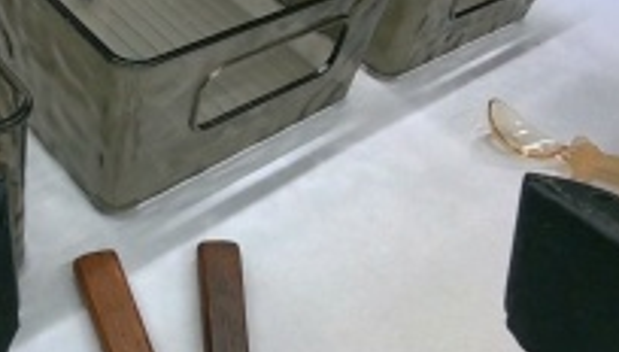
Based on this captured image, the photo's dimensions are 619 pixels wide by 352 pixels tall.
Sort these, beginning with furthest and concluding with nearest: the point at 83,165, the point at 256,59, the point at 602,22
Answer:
the point at 602,22 → the point at 256,59 → the point at 83,165

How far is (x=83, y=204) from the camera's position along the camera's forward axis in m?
0.249

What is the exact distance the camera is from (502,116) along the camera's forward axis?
1.204 feet

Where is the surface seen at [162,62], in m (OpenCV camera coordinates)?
(-0.047, -0.036, 0.203)

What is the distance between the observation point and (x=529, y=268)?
0.318ft

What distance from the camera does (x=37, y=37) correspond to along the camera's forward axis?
22.4 cm

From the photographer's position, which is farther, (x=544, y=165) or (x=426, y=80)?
(x=426, y=80)

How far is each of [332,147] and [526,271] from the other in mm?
219

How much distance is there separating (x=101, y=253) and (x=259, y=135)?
0.096 meters

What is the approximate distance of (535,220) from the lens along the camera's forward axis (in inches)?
3.74

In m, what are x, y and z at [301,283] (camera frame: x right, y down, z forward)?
(-0.004, 0.041, 0.256)

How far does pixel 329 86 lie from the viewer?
313 millimetres

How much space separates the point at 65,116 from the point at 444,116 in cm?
20.0

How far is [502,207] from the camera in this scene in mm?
319

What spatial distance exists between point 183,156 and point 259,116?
41mm

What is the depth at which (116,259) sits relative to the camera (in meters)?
0.226

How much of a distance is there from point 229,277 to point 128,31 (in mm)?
158

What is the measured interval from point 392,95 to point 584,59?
0.153 meters

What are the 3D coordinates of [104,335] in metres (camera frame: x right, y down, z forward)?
(-0.067, 0.052, 0.207)

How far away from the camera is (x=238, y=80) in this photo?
1.050 ft

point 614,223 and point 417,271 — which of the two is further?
point 417,271

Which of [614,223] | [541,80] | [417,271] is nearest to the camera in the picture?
[614,223]

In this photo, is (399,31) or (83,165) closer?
(83,165)
